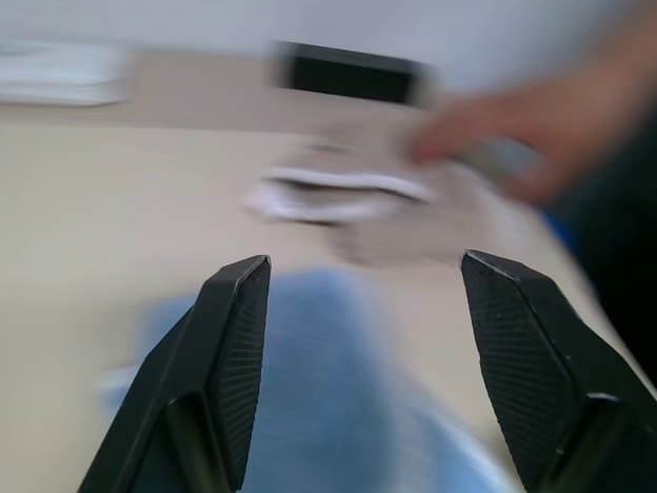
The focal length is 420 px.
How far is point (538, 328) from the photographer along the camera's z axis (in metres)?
0.068

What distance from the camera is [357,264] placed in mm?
291

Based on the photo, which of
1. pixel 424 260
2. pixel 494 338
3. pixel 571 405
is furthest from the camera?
pixel 424 260

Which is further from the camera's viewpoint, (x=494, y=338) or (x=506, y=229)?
(x=506, y=229)

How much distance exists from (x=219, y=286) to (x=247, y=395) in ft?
0.069

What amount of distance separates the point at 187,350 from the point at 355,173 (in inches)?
10.07

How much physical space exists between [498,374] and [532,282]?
0.066 feet

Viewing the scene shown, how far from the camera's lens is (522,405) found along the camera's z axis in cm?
7.2

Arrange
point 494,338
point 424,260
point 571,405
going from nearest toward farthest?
point 571,405, point 494,338, point 424,260

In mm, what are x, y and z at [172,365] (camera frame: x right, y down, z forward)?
(-24, 18, 63)

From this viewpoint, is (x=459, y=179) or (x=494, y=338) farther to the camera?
(x=459, y=179)

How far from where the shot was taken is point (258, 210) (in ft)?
1.054

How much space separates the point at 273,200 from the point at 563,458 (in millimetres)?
284

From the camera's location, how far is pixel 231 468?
6.8 cm

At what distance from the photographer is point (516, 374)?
0.245 feet

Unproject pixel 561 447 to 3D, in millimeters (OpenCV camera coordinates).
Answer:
(35, 30, 62)

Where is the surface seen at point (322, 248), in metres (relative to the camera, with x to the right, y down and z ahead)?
(-0.004, 0.001, 0.299)

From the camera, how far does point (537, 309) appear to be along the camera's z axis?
0.071 meters

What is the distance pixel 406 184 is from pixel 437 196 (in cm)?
2.4

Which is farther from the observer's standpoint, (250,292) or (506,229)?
(506,229)

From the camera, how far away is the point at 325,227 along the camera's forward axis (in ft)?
1.039

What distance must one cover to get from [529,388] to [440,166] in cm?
28.1

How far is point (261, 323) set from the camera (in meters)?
0.092
